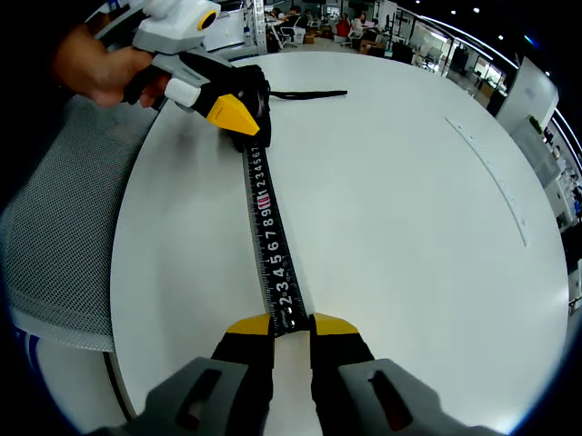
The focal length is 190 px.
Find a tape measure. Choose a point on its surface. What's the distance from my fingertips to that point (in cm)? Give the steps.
Where the fingertips would meet: at (300, 312), depth ≈ 12.5 cm
Tape measure: at (279, 285), depth ≈ 12.0 cm
Ahead = object depth − fingertip depth = 12.0 − 12.5 = -0.5 cm
Right of the fingertips ≈ -1.4 cm
Down from the fingertips ≈ -2.2 cm
Total distance = √(ahead² + right² + down²) = √((-0.5)² + (-1.4)² + (-2.2)²) = 2.7 cm
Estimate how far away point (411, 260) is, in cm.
13.9
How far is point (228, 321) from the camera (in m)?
0.12
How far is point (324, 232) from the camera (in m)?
0.15
